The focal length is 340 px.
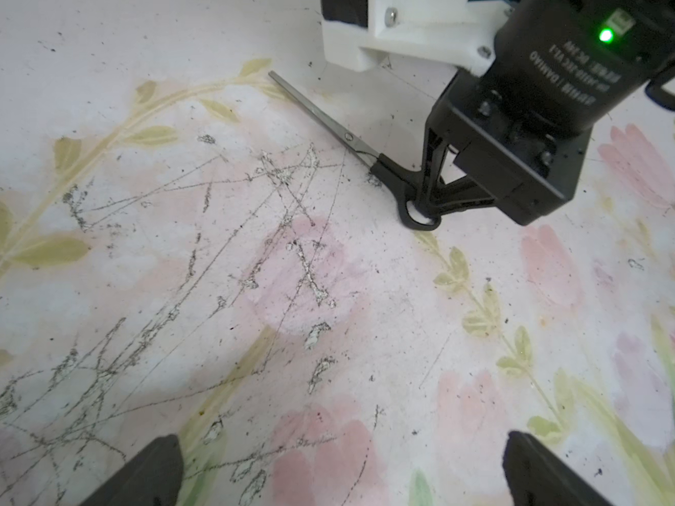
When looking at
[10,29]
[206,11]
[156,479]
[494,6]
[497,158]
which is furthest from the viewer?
[206,11]

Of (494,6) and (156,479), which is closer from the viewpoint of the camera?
(156,479)

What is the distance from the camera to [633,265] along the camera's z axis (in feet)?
0.976

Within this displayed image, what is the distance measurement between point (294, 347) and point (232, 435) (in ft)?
0.157

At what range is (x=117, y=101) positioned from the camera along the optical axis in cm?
20.4

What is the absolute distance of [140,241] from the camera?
0.588ft

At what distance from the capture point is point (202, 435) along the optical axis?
15.6 cm

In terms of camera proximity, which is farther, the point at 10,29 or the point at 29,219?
the point at 10,29

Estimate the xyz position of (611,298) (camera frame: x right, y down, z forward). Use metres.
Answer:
(0.221, 0.035, 0.273)

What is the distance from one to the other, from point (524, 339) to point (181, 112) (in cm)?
26.2

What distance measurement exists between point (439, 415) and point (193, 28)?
284 millimetres

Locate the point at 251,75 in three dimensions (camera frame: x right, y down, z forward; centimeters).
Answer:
(-6.0, -11.5, 24.2)

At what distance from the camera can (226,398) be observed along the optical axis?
0.540ft

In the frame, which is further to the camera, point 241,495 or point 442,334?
point 442,334

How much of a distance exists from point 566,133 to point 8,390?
25.3 cm

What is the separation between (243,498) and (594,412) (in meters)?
0.228

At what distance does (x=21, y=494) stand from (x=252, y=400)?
89 mm

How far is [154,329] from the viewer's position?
0.545ft

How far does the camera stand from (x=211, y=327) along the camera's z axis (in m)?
0.174

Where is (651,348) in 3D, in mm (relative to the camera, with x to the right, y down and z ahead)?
(249, 71, 267)

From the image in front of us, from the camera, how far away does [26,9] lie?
0.680 feet

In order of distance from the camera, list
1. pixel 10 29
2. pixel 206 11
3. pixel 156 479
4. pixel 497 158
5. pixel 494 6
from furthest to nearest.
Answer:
1. pixel 206 11
2. pixel 10 29
3. pixel 494 6
4. pixel 497 158
5. pixel 156 479

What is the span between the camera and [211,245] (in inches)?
7.47
